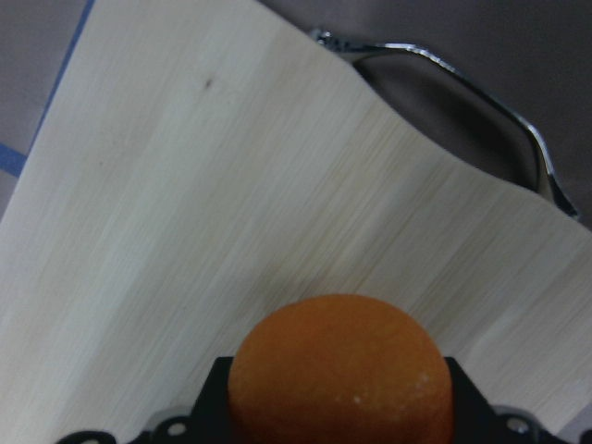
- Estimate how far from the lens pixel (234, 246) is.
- 161 millimetres.
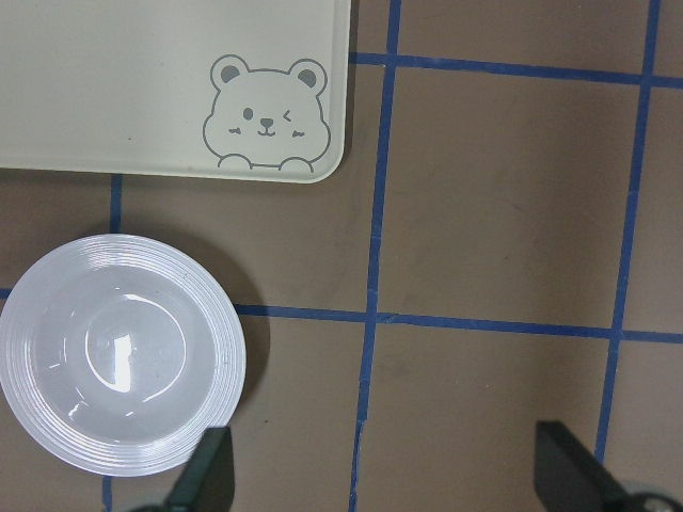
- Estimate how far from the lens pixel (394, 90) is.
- 451 millimetres.
